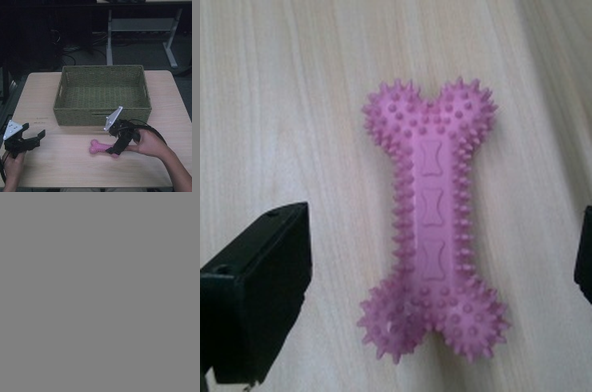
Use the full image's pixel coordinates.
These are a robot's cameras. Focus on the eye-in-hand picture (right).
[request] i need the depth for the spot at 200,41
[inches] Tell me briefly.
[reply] 7.8 in from the camera.
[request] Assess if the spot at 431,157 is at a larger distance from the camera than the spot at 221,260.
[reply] Yes.
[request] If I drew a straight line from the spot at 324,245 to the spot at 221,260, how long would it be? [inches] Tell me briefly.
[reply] About 4.0 in apart.
